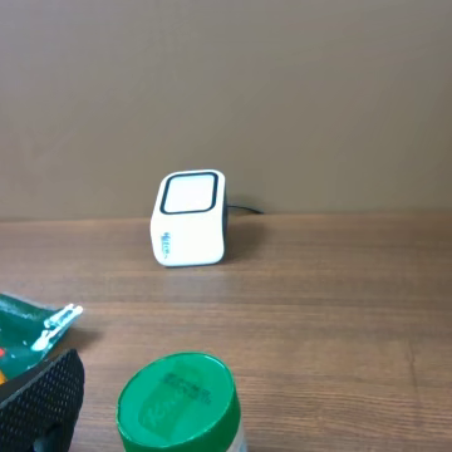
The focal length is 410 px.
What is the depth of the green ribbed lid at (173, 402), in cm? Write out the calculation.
Real size ≈ 6.6 cm
Edge pixels: (118, 402), (237, 402)
Apparent size = 237 − 118 = 119 px
Distance = focal length × real size / apparent size = 410 × 6.6 / 119 = 22.7 cm
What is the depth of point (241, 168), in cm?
61.9
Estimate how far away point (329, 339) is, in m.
0.376
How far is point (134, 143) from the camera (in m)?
0.615
